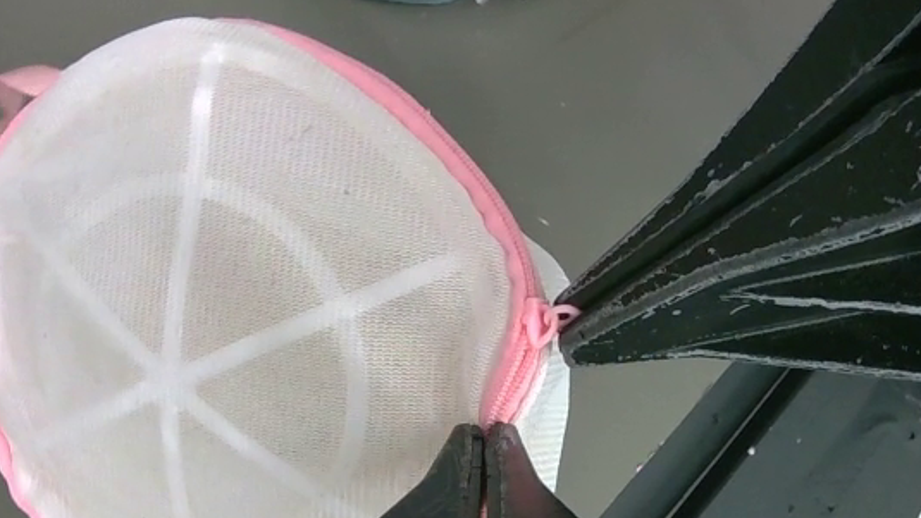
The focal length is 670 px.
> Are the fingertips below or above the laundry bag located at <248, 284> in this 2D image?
Below.
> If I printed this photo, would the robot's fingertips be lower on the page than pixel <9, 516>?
No.
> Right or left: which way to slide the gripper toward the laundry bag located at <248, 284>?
Left.
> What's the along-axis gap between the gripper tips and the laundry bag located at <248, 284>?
2.2 centimetres.
